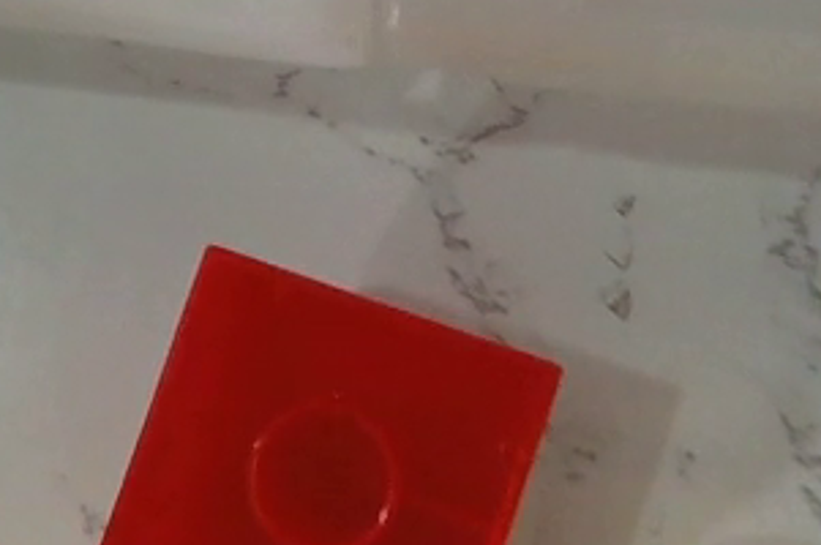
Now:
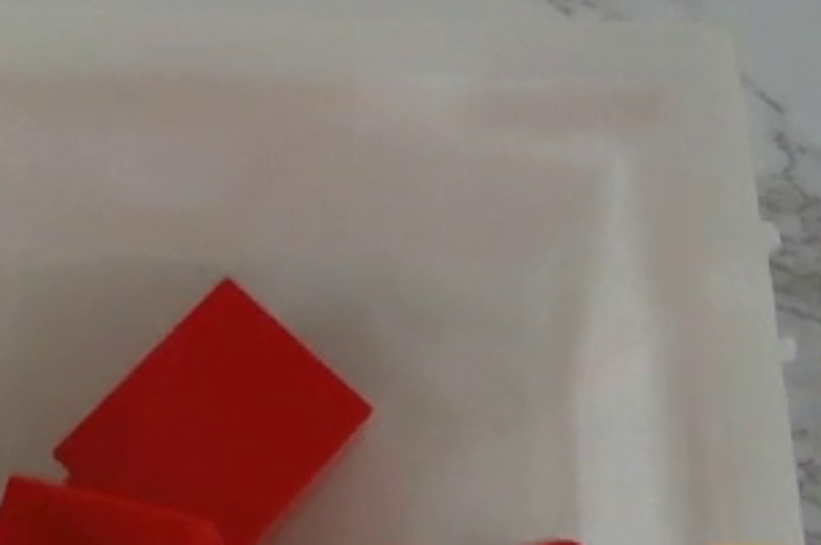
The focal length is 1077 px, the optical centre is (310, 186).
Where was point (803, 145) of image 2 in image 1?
out of view
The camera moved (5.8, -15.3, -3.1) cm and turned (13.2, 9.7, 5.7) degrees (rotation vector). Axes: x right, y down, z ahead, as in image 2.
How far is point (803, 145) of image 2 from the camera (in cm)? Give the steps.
Match in image 1: out of view, so can't triangulate
Depth by eye ~ 22.0 cm
